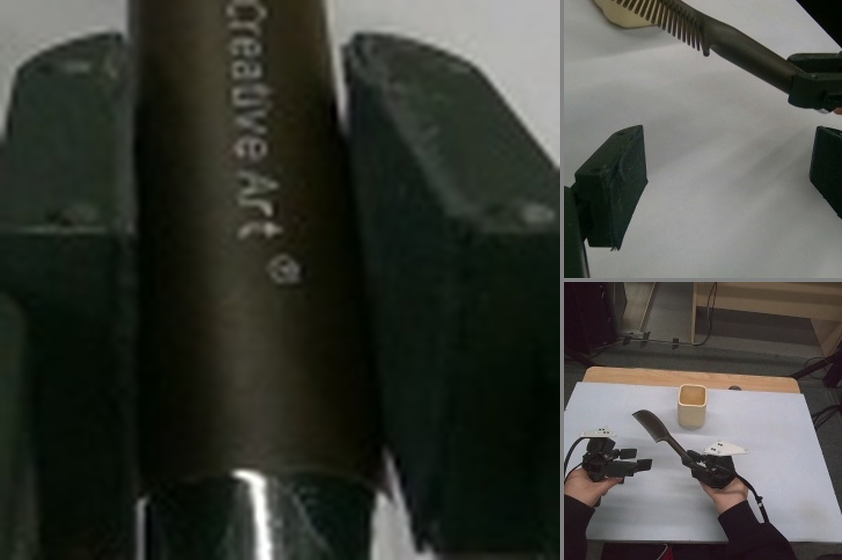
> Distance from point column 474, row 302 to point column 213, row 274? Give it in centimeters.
Approximately 1.9 centimetres
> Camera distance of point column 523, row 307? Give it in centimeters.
Approximately 7.6 centimetres
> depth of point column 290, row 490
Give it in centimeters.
Approximately 7.9 centimetres
